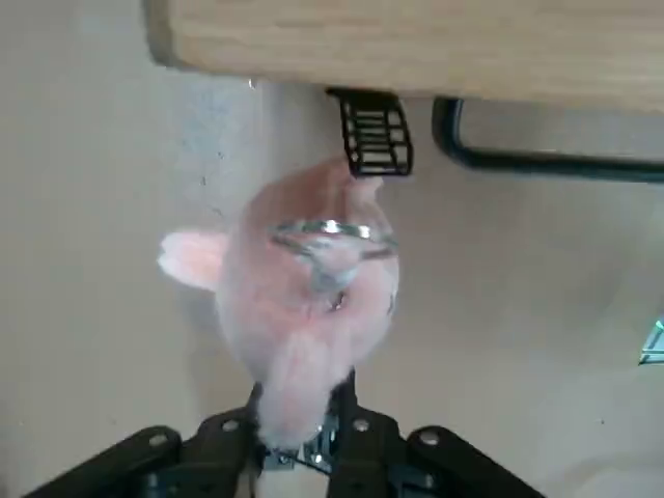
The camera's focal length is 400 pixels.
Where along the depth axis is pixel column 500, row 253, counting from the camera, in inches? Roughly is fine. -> 18 inches
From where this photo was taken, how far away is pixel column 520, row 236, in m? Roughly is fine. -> 0.46 meters
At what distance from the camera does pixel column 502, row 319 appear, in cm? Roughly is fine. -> 51 centimeters
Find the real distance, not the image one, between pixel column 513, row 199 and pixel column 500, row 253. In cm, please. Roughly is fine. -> 7 centimeters
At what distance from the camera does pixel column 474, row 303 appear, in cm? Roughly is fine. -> 49 centimeters
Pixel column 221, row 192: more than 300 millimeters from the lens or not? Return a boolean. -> true
